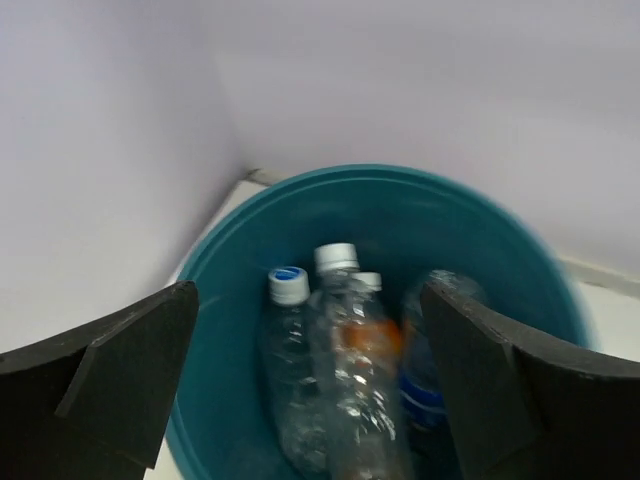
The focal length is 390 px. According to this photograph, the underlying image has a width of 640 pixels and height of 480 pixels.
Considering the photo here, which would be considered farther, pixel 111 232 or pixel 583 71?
pixel 111 232

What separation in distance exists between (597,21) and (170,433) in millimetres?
445

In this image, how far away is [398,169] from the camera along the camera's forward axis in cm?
29.2

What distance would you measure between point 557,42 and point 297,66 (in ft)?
0.947

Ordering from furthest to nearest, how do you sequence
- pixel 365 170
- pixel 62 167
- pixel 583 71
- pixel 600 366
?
1. pixel 62 167
2. pixel 583 71
3. pixel 365 170
4. pixel 600 366

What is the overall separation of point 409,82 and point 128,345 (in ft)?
1.434

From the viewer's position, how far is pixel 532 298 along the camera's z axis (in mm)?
244

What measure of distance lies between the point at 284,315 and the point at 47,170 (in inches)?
11.04

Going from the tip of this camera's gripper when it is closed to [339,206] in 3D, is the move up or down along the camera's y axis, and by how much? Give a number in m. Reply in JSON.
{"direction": "up", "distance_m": 0.047}

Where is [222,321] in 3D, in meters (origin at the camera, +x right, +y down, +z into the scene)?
(-0.074, 0.056, 0.289)

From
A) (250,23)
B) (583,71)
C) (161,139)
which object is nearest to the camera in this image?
(583,71)

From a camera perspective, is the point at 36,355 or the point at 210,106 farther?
the point at 210,106

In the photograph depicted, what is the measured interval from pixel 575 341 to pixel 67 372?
23.1 centimetres

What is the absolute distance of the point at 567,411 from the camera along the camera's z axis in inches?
2.44

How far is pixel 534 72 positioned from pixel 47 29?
0.457 meters

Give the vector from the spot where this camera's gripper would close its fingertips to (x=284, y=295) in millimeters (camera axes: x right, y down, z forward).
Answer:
(-26, 25, 178)

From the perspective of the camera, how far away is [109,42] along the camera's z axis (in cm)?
40.3

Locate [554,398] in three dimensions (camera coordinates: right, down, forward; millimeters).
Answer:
(39, 26, 65)

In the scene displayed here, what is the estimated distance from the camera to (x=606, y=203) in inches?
18.18

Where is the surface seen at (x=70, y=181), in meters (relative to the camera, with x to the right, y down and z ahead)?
(-0.268, -0.068, 0.412)

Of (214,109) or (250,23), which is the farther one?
(214,109)

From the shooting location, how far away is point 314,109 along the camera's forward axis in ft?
1.778

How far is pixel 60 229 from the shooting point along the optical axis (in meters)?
0.418

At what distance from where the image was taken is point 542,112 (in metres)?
0.411

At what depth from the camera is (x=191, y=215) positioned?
2.056ft

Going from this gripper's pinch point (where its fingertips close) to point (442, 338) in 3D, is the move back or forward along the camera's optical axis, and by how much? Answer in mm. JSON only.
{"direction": "back", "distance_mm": 23}

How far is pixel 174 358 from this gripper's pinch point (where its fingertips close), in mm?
52
